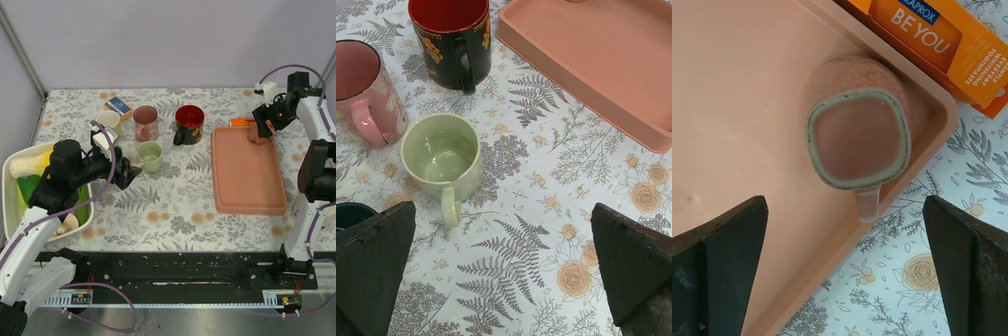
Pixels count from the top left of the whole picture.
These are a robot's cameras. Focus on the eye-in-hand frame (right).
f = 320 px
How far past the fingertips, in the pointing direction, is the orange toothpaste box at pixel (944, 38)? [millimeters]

103mm

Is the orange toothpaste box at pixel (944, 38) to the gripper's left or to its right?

Right

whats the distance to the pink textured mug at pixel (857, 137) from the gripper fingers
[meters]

0.033m

